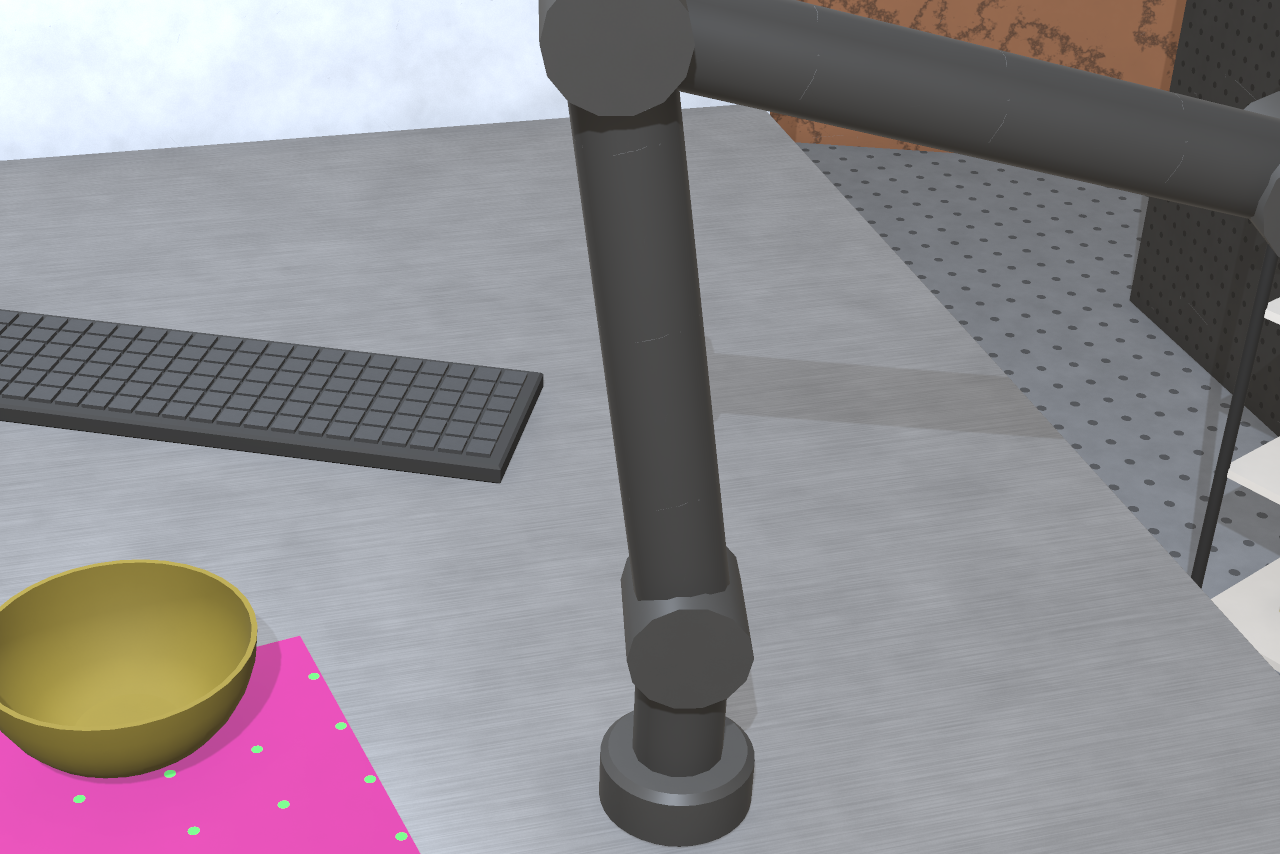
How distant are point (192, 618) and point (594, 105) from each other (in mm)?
437

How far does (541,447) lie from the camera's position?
1.27 meters

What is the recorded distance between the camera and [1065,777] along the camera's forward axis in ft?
3.30

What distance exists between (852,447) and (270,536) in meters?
0.40

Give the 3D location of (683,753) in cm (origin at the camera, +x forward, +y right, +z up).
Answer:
(93.5, 2.2, -16.2)

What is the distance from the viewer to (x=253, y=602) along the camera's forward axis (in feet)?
3.65

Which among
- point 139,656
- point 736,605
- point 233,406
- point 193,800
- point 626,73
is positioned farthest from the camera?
point 233,406

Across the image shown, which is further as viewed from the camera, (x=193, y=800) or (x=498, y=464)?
(x=498, y=464)

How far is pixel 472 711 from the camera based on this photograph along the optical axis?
1034 millimetres

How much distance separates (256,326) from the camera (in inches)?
55.24

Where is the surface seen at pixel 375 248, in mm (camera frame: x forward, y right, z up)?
(1523, -214, 144)

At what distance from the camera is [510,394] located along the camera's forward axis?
129.7 cm

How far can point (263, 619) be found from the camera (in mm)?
1098

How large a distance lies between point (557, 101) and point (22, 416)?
2.204ft

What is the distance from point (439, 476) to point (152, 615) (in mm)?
250

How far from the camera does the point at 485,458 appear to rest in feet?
4.04

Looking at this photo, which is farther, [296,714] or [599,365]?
[599,365]
